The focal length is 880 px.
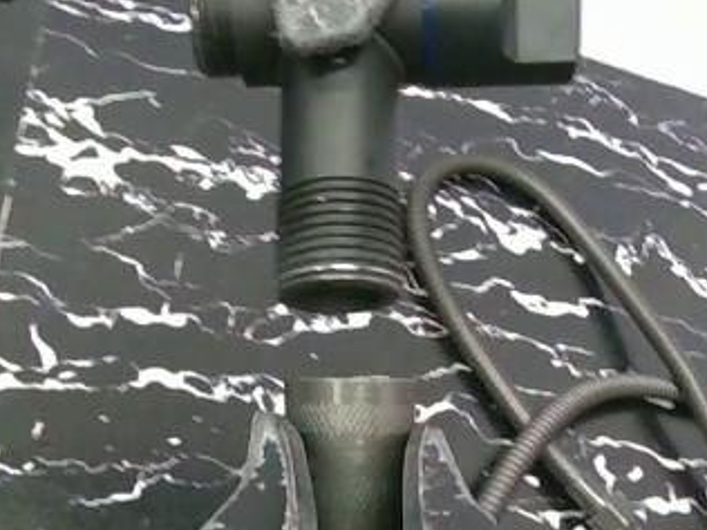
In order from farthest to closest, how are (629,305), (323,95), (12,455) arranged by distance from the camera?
(629,305) > (12,455) > (323,95)

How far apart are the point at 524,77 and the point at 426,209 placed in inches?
14.49

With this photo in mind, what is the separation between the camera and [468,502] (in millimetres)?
101

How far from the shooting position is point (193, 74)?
0.524 m

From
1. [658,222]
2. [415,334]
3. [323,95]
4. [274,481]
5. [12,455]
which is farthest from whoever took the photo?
[658,222]

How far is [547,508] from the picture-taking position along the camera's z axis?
0.414 metres

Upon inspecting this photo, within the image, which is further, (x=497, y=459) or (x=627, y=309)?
(x=627, y=309)

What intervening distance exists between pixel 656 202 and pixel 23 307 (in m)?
0.448

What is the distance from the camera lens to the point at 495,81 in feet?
0.474

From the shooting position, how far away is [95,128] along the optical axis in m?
0.465

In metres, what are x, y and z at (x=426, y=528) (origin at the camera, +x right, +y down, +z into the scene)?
(0.008, 0.029, 0.094)

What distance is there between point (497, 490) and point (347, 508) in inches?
10.63

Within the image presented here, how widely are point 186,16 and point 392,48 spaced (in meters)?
0.447

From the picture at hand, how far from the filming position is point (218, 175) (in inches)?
18.82

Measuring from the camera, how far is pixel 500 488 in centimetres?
39.0

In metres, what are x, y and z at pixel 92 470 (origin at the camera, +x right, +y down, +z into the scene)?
(-0.102, 0.081, 0.342)

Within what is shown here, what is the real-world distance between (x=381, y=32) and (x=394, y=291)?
41 mm

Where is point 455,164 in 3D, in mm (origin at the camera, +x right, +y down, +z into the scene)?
(64, -63, 555)

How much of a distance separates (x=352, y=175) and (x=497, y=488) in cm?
28.5

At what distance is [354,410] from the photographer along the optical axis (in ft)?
0.450

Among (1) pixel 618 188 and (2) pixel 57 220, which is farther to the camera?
(1) pixel 618 188

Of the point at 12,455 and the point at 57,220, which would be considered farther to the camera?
the point at 57,220

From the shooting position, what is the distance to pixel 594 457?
448 mm
